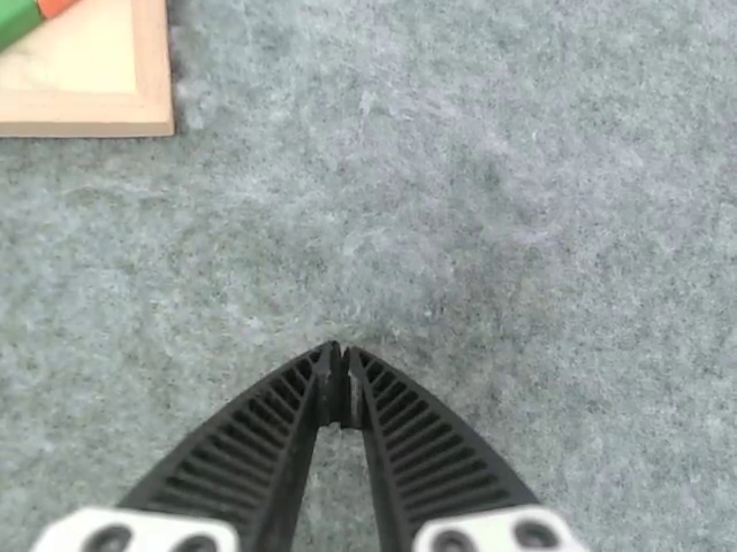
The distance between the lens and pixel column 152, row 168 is 0.15 m.
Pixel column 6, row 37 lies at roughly 0.14 m from the camera.
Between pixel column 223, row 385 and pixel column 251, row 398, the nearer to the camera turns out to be pixel column 251, row 398.
